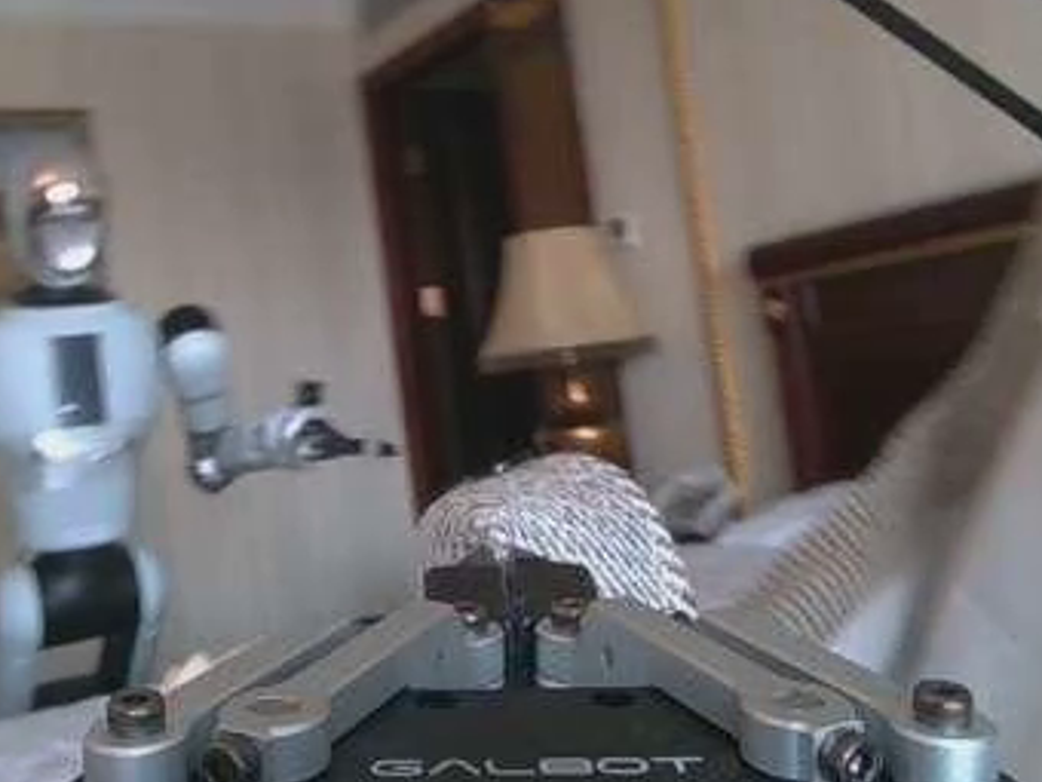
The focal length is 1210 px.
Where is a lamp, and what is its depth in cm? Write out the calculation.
Position in the image: (562, 320)
Edges: (492, 327), (634, 349)
Size in pixels = sqrt((634 - 492)**2 + (349 - 327)**2) = 144 px
Actual size ~ 34.6 cm
Depth = focal length * actual size / size in pixels = 1210 * 34.6 / 144 = 290.7 cm
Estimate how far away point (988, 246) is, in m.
2.181
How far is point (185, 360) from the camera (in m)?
1.964
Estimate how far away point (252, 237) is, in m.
4.008
